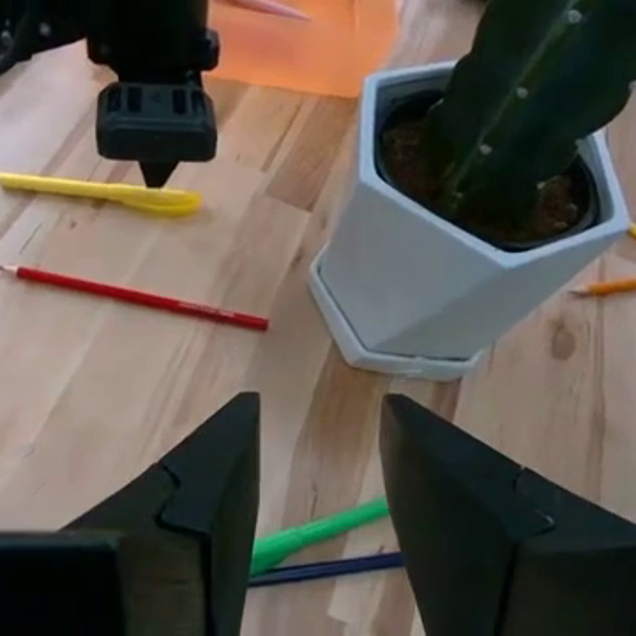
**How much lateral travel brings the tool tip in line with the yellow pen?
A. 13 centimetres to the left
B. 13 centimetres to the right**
A

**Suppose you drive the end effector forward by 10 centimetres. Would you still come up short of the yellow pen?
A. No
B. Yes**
B

